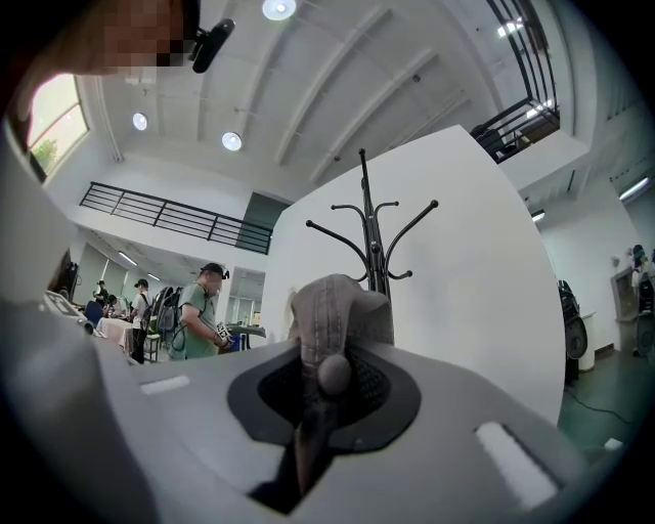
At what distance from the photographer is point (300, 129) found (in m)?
3.795

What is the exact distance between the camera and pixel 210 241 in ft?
11.105

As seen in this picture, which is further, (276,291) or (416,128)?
(416,128)

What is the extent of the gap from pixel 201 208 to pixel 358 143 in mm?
5001

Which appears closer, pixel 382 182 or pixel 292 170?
pixel 382 182

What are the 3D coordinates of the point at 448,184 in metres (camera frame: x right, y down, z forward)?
(0.506, -0.318, 0.518)

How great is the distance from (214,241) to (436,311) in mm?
4525

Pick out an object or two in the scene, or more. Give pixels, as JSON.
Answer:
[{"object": "grey cap", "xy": [343, 306]}]

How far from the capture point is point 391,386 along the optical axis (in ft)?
0.171

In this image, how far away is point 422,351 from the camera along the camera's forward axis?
463 millimetres

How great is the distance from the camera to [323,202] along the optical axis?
159.7 centimetres

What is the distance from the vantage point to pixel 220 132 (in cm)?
343.4

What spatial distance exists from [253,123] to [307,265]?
16.473 feet

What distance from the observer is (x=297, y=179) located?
18.252ft

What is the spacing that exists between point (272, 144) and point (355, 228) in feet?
17.179

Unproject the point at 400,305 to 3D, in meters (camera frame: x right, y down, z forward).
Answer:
(0.301, 0.192, 0.601)

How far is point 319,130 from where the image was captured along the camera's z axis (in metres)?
3.823

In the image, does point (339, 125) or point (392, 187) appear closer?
point (392, 187)
